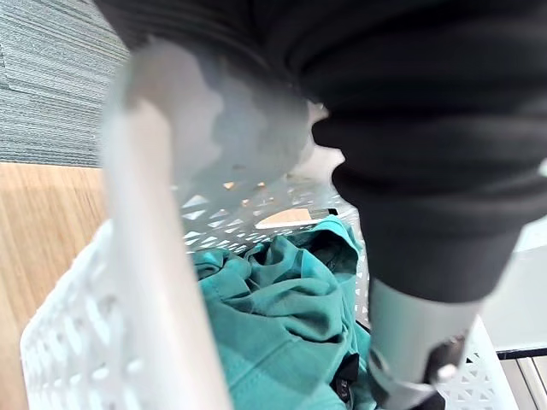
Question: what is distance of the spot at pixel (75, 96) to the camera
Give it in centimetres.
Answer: 62.7 centimeters.

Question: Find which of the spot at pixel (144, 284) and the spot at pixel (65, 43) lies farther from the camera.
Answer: The spot at pixel (65, 43).

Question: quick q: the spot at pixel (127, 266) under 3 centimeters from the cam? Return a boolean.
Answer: False

